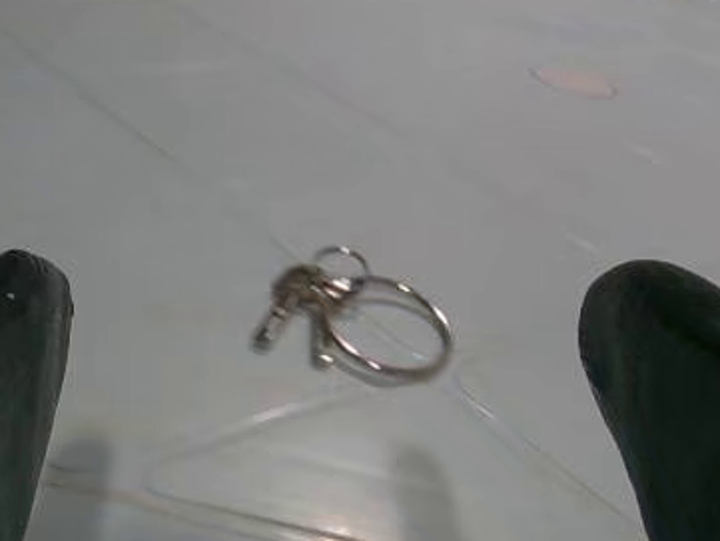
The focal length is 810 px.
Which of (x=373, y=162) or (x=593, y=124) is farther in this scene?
(x=593, y=124)

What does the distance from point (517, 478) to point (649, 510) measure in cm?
11.8

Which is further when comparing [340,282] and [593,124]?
[593,124]

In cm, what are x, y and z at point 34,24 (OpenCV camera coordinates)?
(-16.6, -12.6, 39.6)

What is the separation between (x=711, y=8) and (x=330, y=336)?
65.2 centimetres

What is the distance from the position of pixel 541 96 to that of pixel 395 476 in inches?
11.99

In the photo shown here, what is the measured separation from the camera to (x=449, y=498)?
19.7cm

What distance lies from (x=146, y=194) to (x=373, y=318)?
9.5 cm

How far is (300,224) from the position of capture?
0.929 ft

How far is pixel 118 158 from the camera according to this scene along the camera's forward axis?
0.30m

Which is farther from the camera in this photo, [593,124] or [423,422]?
[593,124]

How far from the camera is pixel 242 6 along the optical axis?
19.11 inches

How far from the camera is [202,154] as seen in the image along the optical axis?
315mm

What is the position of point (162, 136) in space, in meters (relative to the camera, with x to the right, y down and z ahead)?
(-0.080, -0.054, 0.322)

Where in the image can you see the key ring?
(354, 322)

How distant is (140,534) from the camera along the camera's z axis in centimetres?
16.8

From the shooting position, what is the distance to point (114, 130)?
1.039 feet

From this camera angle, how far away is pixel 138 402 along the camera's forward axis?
19.9cm
